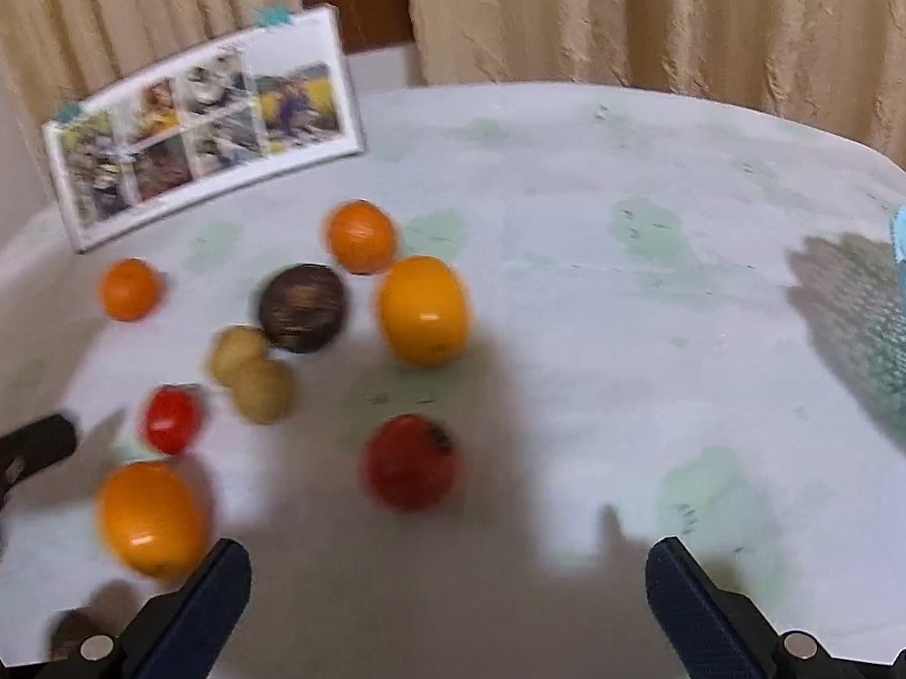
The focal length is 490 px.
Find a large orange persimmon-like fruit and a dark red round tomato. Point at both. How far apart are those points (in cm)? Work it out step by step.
Large orange persimmon-like fruit: at (423, 310), depth ≈ 17.3 cm
Dark red round tomato: at (409, 463), depth ≈ 13.7 cm
Gap across the image ≈ 5.0 cm
Depth gap = 17.3 − 13.7 = 3.6 cm
Straight-line distance = √(gap across the image² + depth gap²) = √(5.0² + 3.6²) = 6.2 cm
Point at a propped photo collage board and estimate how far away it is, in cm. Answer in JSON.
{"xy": [203, 125], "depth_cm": 33.3}
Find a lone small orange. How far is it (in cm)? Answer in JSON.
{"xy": [131, 290], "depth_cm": 23.7}
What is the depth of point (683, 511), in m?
0.137
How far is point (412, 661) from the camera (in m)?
0.121
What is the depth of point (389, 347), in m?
0.186
